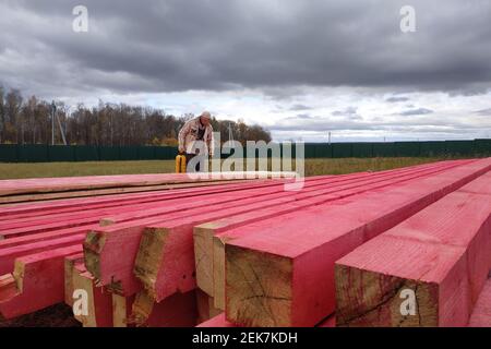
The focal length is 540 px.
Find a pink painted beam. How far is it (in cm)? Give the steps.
Pixel: (132, 233)
Edge pixels: (86, 264), (328, 181)
Apparent span = sqrt((328 - 86)**2 + (264 - 181)**2) = 256 px
True span ~ 174.0 cm
Depth = focal length * true span / apparent span = 540 * 174.0 / 256 = 367.0 cm
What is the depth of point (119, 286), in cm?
369.1
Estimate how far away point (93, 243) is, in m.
3.646
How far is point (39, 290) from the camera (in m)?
3.859
